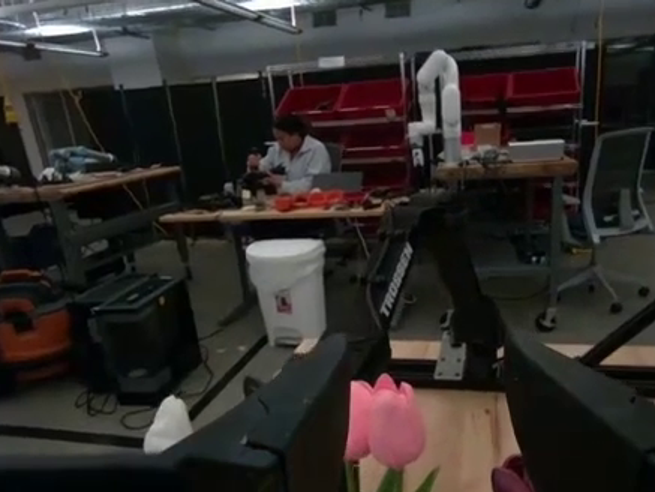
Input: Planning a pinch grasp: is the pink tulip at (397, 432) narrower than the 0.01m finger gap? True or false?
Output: False.
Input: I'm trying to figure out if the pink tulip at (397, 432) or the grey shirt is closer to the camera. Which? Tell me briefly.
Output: Closer: the pink tulip
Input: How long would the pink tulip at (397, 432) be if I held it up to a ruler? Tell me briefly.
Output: Approximately 0.04m.
